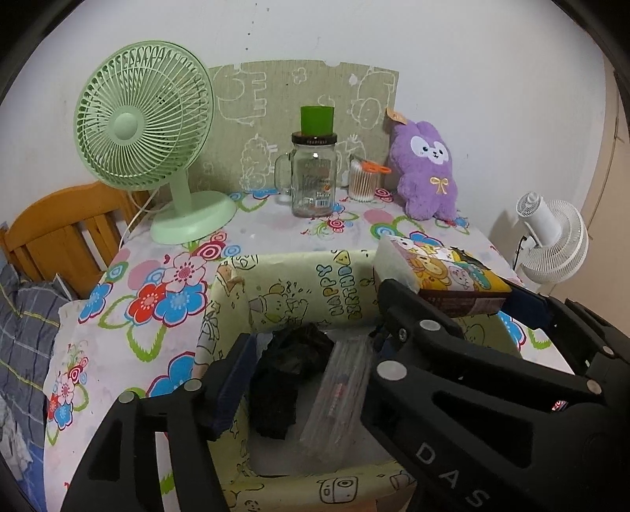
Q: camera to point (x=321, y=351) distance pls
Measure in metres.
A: 0.190 metres.
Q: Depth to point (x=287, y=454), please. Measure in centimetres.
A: 14.8 centimetres.
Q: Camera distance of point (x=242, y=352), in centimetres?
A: 9.4 centimetres.
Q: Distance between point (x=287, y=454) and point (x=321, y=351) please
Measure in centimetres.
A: 9.1 centimetres.
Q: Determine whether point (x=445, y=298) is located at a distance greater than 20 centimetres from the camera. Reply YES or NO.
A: NO.
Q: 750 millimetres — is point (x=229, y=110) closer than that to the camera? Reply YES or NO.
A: YES.
